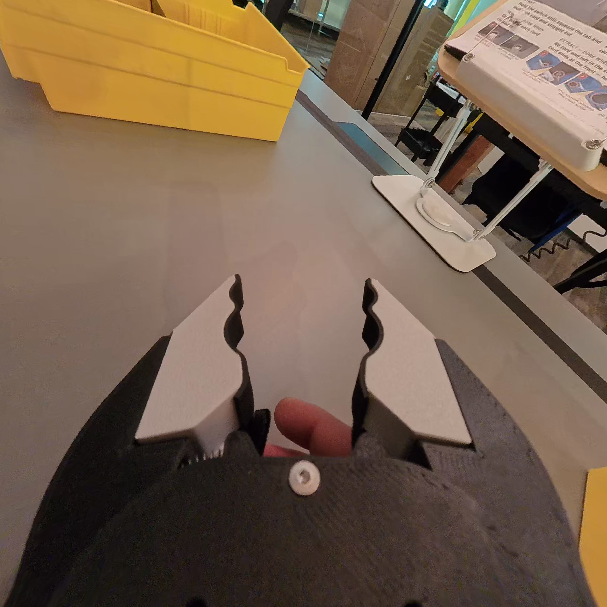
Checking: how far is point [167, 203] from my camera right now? 25.5 centimetres
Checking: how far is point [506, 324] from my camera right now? 35.0 centimetres
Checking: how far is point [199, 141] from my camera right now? 33.2 centimetres
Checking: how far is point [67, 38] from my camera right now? 22.2 centimetres
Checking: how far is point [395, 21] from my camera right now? 240.7 centimetres
